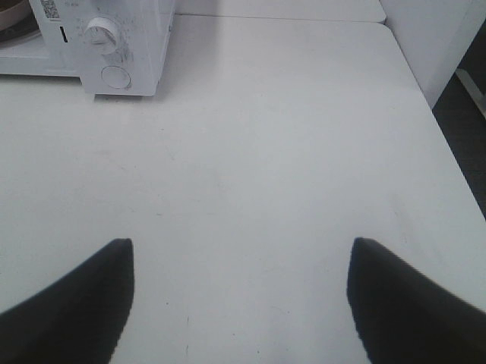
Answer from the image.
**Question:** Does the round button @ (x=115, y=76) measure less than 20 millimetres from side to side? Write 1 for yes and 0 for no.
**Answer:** 0

